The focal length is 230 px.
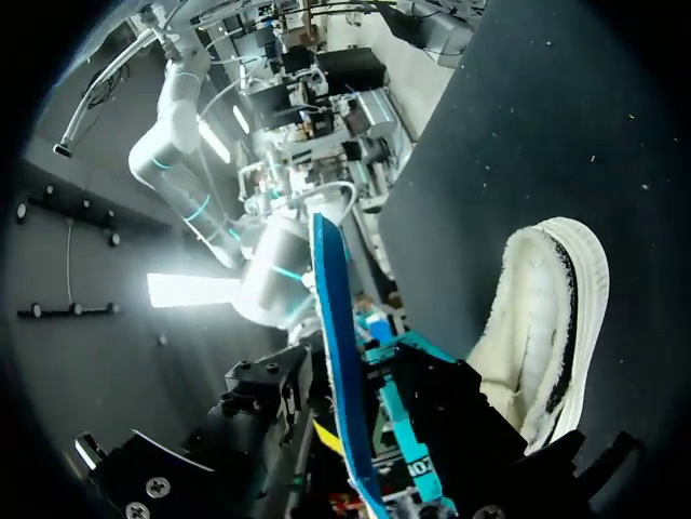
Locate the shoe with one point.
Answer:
(551,325)

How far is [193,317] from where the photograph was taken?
8.720 feet

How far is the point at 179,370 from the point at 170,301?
48.15 inches

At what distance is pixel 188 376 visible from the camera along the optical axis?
84.54 inches

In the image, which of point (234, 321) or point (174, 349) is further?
point (234, 321)

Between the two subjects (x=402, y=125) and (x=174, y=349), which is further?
(x=174, y=349)

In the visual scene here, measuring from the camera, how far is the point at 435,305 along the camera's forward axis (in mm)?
422

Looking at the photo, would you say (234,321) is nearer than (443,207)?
No

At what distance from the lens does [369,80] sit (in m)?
1.532

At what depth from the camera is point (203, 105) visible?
320.3cm

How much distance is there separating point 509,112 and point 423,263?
1.084 feet

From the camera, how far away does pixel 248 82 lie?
11.206 ft

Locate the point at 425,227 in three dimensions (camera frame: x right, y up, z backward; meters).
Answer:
(0.123, 0.063, -0.364)

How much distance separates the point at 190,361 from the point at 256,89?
17.861ft

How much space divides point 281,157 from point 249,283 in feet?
5.888

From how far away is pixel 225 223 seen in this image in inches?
22.39

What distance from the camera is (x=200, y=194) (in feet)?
1.548

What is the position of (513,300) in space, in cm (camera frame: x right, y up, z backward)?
(11.9, -2.5, -13.7)
